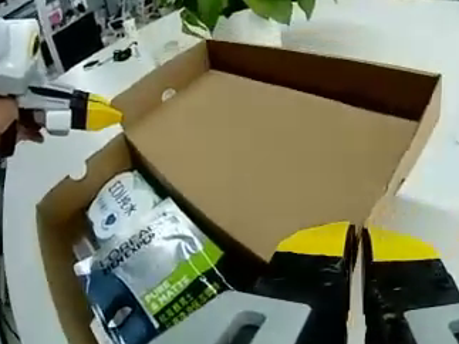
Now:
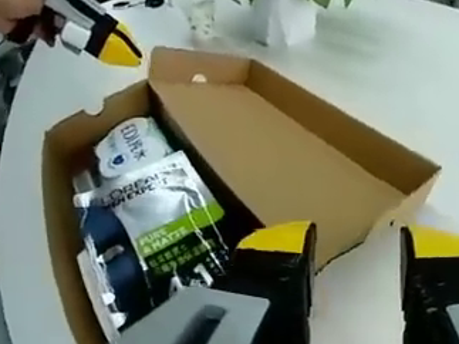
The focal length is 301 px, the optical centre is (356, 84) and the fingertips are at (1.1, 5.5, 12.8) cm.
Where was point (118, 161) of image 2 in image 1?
[111, 220]
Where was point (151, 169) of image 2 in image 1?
[143, 223]
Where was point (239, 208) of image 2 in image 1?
[234, 245]
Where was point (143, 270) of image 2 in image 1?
[154, 328]
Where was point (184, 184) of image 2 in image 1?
[177, 231]
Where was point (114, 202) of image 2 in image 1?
[113, 263]
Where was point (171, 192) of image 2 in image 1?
[166, 242]
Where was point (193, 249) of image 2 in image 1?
[200, 296]
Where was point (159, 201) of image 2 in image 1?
[157, 253]
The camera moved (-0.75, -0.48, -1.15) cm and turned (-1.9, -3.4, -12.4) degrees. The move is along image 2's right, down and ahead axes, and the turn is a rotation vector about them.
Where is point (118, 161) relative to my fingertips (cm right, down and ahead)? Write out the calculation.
In image 1: (111, 220)
Lens distortion: too large to triangulate
Depth by eye ~ 20.6 cm
Right of the camera ~ -21.8 cm
Down from the camera ~ 7.0 cm
From the fingertips = (right, down, depth) - fingertips = (-21.8, 7.0, 20.6) - (1.1, 5.5, 12.8) = (-22.9, 1.5, 7.8) cm
Is that point where the fingertips would close? no
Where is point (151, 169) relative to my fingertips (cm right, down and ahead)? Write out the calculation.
In image 1: (143, 223)
Lens distortion: too large to triangulate
Depth by eye ~ 20.5 cm
Right of the camera ~ -17.4 cm
Down from the camera ~ 7.2 cm
From the fingertips = (right, down, depth) - fingertips = (-17.4, 7.2, 20.5) - (1.1, 5.5, 12.8) = (-18.5, 1.7, 7.7) cm
Is that point where the fingertips would close? no
